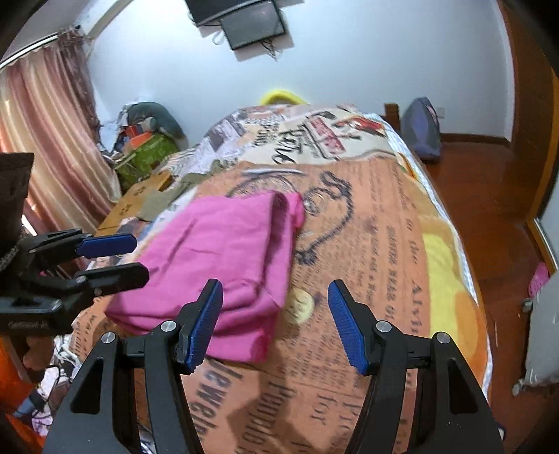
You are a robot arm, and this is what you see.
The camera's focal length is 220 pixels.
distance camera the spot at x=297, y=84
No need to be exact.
1.26 m
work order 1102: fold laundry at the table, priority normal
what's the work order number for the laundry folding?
work order 1102
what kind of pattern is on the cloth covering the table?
it has a floral pattern with scattered flowers and leaves.
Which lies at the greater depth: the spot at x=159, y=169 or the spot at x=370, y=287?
the spot at x=159, y=169
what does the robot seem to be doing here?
it seems to be handling or folding a piece of pink clothing on a table.
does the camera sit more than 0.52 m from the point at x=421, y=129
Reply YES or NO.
YES
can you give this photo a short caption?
robot gripper over pink clothing on a table
